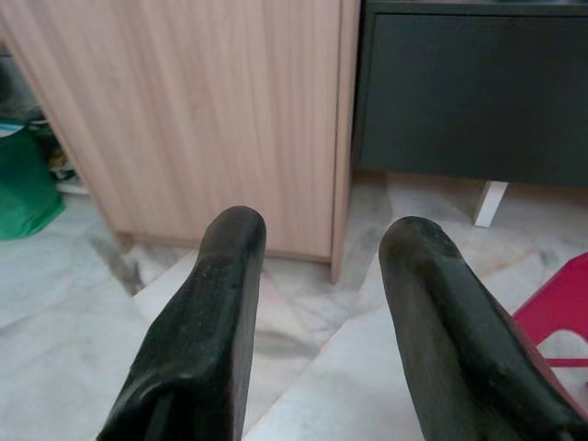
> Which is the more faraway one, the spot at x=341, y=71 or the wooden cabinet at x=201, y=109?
Farther: the wooden cabinet at x=201, y=109
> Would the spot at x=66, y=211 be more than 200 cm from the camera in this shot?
no
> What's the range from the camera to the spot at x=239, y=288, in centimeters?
That's 6.7 cm.
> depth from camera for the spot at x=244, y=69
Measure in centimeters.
About 58.7 cm.
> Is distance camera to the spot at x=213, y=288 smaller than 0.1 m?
yes
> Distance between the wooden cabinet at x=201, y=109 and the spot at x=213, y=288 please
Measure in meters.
About 0.641 m.
